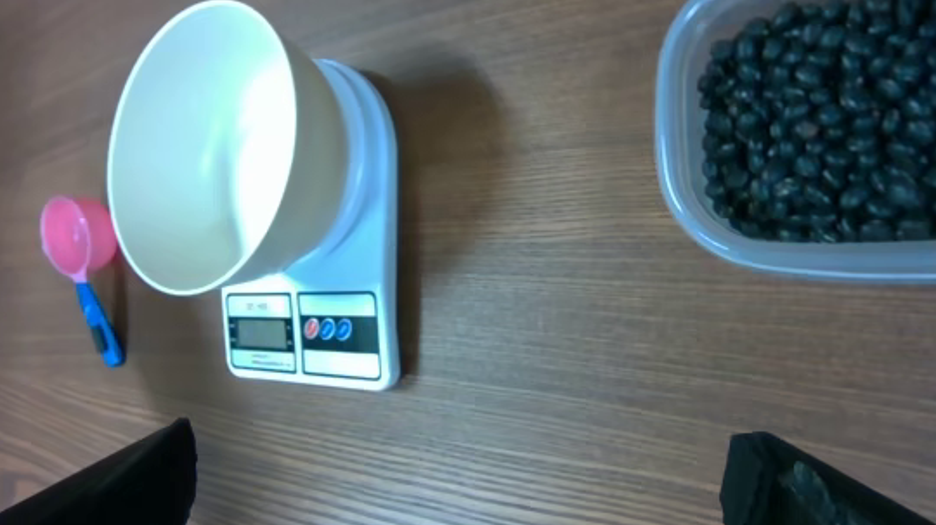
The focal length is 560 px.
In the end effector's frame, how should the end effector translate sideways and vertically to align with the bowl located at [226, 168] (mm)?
The in-plane displacement from the gripper axis to the bowl located at [226, 168] amounts to 171 mm to the left and 38 mm down.
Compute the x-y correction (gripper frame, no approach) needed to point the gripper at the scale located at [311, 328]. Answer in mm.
It's 106 mm to the left and 129 mm down in the gripper's frame.
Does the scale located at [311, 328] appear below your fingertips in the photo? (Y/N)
N.
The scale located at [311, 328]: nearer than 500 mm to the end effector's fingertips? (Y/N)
Y
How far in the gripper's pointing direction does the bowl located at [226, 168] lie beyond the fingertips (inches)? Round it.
Approximately 12 in.
